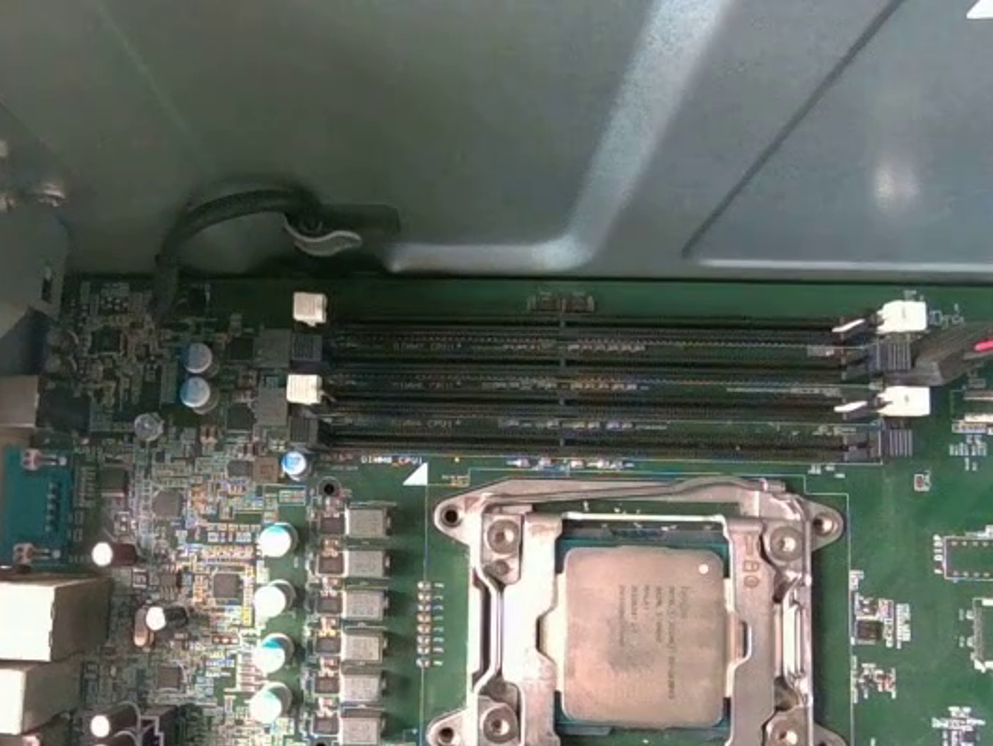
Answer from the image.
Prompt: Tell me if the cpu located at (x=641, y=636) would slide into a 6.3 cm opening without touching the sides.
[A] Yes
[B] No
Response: A

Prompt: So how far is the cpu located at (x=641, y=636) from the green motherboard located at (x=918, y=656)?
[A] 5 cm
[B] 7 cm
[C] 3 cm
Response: B

